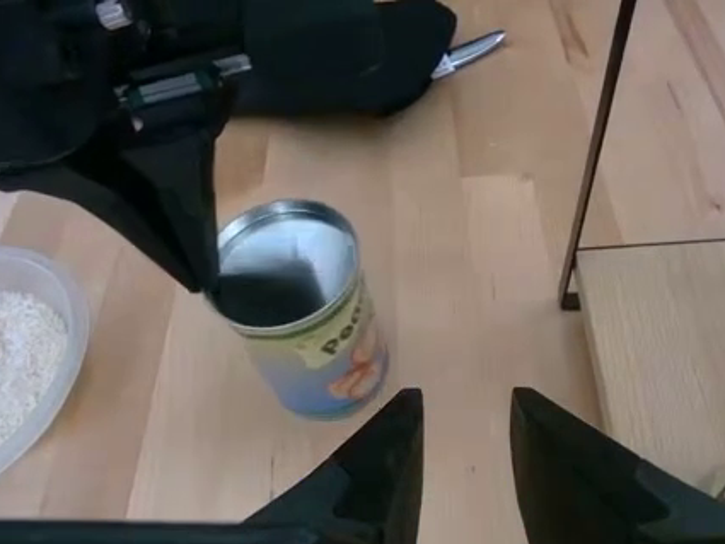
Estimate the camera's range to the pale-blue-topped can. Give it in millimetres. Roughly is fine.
224 mm
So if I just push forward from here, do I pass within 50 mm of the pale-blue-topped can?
nope
